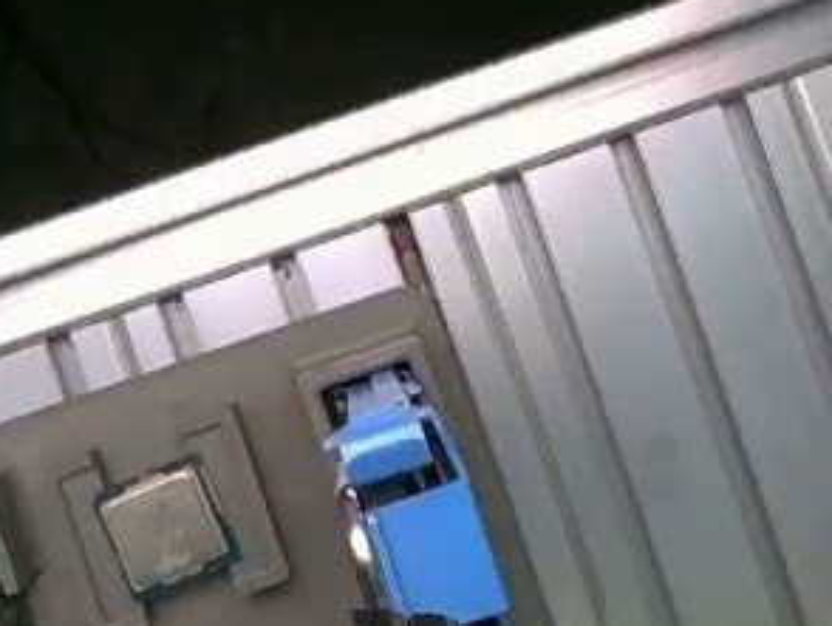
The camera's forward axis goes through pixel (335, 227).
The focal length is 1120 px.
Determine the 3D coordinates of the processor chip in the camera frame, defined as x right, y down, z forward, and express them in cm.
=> (-5.6, 9.6, 35.2)
